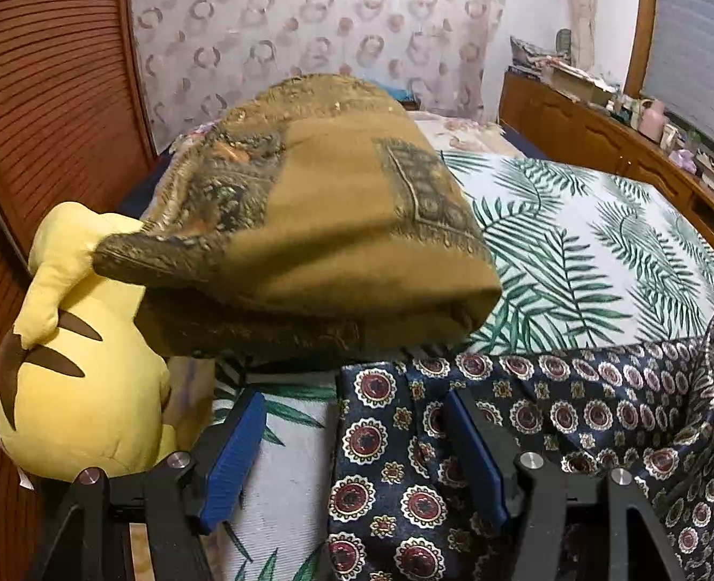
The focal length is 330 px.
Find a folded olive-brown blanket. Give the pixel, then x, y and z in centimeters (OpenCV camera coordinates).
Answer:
(319, 221), at (-1.4, -2.6, 12.1)

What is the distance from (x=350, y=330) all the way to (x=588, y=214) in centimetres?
28.4

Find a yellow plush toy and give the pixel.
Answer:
[79,360]

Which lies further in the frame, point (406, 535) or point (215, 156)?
point (215, 156)

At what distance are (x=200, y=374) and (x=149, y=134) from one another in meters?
0.95

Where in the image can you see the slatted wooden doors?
(41, 113)

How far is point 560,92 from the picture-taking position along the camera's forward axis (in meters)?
1.35

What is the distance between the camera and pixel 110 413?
0.24 meters

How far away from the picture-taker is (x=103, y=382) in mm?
247

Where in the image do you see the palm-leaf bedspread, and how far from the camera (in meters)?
(578, 252), 0.218 meters

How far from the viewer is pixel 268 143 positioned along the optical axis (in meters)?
0.21

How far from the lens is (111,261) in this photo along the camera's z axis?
4.10 inches

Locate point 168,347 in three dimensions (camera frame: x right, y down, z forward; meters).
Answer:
(-0.085, 0.024, 0.130)

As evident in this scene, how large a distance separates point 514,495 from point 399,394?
5.9 centimetres

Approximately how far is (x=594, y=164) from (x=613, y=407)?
1.74 meters

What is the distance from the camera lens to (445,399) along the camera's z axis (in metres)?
0.11

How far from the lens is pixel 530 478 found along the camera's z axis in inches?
2.42

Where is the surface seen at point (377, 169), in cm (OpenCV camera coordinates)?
(1.0, -6.1, 16.0)

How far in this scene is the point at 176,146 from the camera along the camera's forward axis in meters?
0.97

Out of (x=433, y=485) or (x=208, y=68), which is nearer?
(x=433, y=485)

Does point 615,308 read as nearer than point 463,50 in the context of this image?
Yes
